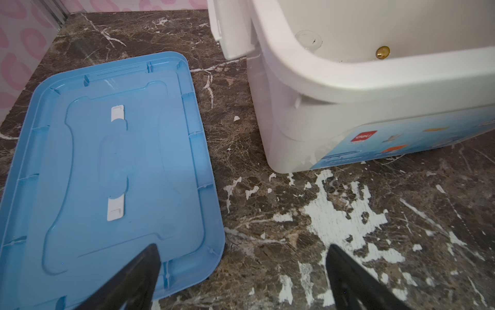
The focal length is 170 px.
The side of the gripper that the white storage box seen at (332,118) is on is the right.
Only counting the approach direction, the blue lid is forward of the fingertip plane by 12 cm.
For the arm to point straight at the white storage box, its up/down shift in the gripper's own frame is 6 cm up.
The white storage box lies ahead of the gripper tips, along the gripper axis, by 5 cm.
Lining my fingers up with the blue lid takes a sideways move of 17 cm left.
